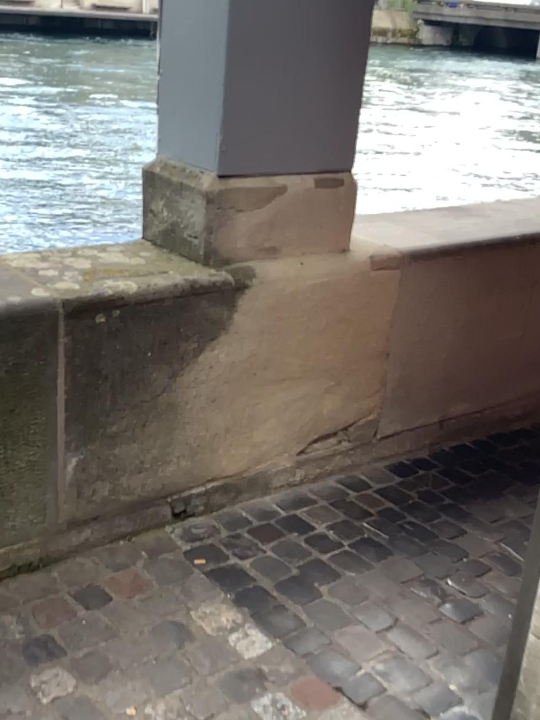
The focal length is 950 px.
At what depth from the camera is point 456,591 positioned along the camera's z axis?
2.35m

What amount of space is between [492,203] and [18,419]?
194 centimetres

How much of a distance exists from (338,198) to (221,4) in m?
0.61

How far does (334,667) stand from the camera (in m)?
2.04

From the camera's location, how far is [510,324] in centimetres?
321

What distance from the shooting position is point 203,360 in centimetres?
245

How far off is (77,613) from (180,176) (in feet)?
3.64

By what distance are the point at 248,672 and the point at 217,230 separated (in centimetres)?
108

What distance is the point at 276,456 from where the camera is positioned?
107 inches

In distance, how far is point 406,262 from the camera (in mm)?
2797

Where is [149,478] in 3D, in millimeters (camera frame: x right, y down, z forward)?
(-314, 308, 2470)

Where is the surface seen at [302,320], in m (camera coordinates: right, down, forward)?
(0.09, -0.11, 2.61)

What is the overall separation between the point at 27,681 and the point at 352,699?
66cm

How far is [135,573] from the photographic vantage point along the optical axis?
7.57 ft

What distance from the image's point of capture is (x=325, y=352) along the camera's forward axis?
8.87ft

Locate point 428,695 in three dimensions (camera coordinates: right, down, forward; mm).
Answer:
(331, 697, 1981)

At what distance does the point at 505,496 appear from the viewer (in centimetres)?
283
